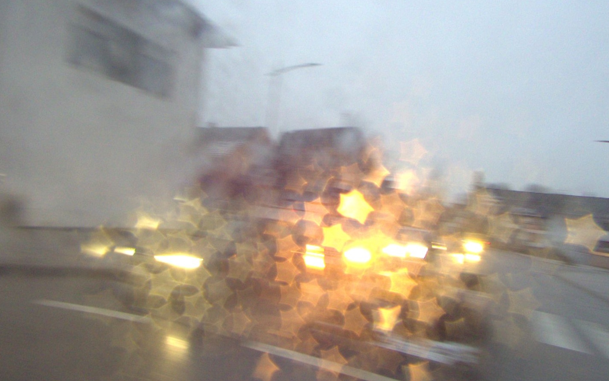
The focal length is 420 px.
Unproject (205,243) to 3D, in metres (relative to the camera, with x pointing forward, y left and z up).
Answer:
(6.51, 1.52, -0.78)

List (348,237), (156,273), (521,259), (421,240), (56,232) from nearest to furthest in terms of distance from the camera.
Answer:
(156,273) → (348,237) → (56,232) → (421,240) → (521,259)

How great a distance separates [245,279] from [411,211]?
5265 cm

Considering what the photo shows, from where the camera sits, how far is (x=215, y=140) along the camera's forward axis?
43599 millimetres

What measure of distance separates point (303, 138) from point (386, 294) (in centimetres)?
3300

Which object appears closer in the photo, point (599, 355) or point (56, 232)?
point (599, 355)

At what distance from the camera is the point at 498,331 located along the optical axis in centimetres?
709

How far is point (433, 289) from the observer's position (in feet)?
18.8

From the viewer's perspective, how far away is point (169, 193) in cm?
1596

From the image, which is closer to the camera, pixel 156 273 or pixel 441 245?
pixel 156 273

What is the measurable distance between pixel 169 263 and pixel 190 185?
36.2ft

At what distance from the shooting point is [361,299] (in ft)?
20.9

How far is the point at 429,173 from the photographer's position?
38.1m

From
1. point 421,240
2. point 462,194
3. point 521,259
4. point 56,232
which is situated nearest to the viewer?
point 56,232

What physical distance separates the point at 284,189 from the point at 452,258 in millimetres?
22365

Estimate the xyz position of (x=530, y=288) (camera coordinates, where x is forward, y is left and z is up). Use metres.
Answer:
(15.48, -8.45, -3.53)

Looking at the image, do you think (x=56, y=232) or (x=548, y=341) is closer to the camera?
(x=548, y=341)

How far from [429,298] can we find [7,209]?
11016mm

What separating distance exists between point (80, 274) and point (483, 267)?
11.1m

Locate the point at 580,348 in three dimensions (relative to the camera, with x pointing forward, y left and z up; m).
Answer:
(6.81, -4.59, -2.51)

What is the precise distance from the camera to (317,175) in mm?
33162

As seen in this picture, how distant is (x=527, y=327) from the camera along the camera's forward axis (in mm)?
7882

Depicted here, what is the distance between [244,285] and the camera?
7031 millimetres
